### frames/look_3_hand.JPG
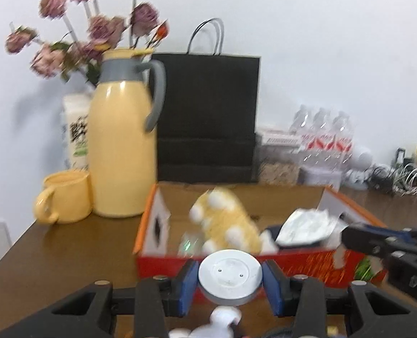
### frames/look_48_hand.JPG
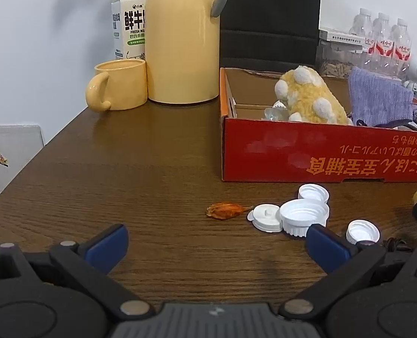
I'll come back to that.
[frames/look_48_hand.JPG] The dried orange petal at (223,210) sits 24 centimetres from the camera.
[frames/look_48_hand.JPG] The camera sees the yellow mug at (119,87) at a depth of 45 centimetres.
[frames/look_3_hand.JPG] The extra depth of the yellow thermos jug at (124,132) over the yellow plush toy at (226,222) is 18 centimetres.
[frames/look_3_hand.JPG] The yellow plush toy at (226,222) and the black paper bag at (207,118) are 37 centimetres apart.
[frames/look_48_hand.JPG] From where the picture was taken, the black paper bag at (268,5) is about 52 centimetres away.
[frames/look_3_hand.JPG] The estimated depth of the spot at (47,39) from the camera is 62 centimetres.
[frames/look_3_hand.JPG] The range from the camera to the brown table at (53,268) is 32 centimetres.
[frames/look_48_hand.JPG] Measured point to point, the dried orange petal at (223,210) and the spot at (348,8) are 68 centimetres apart.
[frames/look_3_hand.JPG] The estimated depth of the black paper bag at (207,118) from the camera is 61 centimetres.
